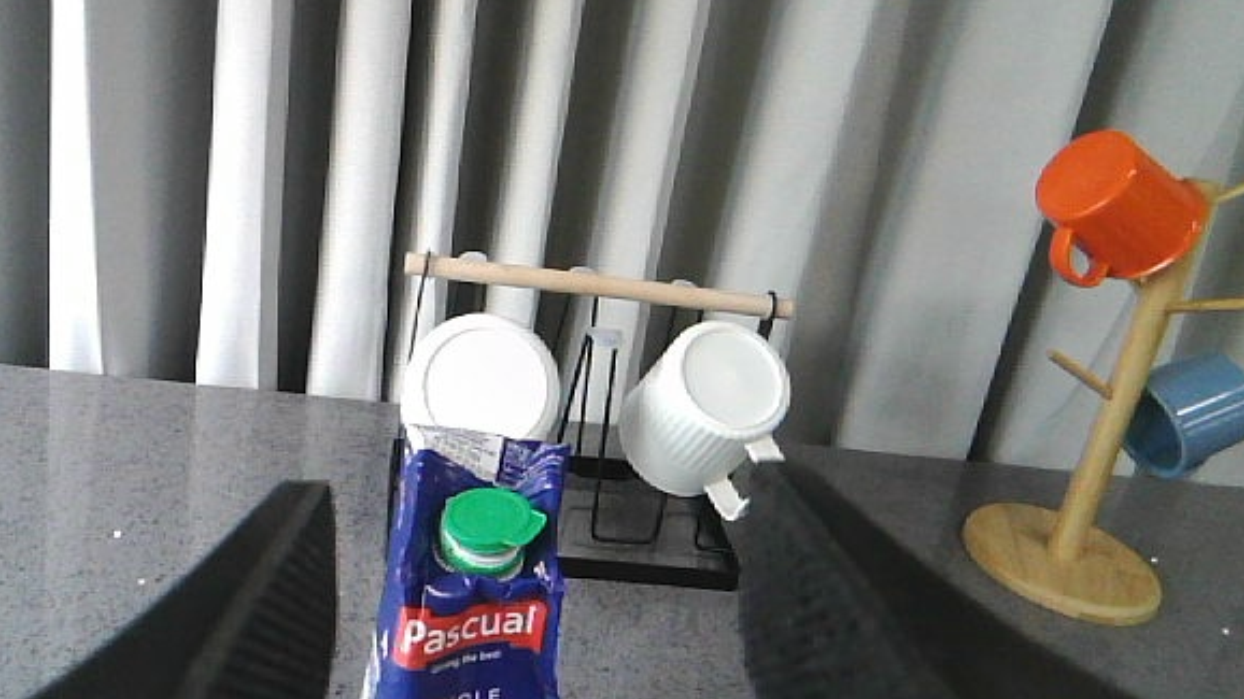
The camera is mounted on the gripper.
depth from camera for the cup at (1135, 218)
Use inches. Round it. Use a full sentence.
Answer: The camera sees the cup at (1135, 218) at a depth of 25 inches.
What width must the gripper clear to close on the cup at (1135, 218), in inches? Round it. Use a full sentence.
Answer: The breadth of the cup at (1135, 218) is about 3 inches.
